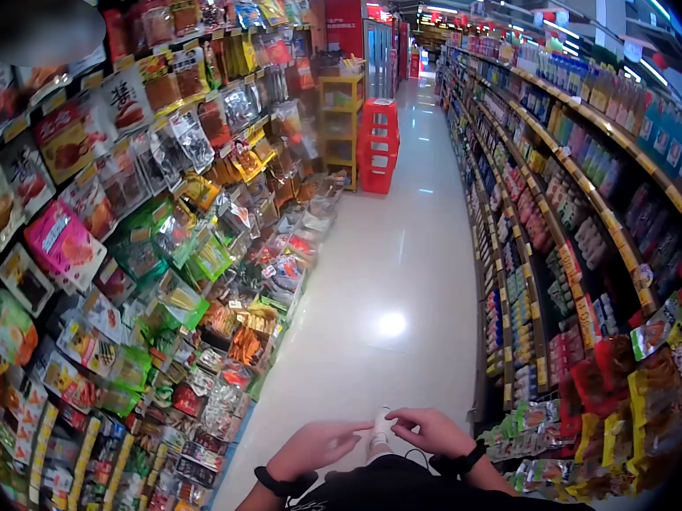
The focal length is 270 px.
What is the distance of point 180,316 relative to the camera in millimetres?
1097

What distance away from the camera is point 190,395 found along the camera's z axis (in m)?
1.240

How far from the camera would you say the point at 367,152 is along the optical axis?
270.7cm

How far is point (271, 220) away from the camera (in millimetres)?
2035

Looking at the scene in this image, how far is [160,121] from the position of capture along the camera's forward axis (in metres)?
0.742

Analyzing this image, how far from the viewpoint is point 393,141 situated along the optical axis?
2.491 meters

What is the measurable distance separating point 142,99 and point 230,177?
2.553 feet

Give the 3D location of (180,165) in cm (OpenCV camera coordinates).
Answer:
(-72.1, -40.1, 100.9)

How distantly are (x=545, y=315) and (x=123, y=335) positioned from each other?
1870 millimetres

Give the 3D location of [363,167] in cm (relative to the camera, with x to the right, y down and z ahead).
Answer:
(24.3, -93.6, 276.2)

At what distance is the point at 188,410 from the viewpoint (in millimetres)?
1177

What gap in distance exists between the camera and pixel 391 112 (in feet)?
7.740

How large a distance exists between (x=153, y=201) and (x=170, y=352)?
27.95 inches

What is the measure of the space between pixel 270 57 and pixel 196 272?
4.895 feet

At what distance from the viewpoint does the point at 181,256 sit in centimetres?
101.0

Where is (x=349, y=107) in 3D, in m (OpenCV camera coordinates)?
(0.092, -1.445, 2.346)

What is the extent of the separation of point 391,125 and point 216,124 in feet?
6.109

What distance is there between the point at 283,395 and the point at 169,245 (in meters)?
1.526

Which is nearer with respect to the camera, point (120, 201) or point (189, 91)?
point (120, 201)
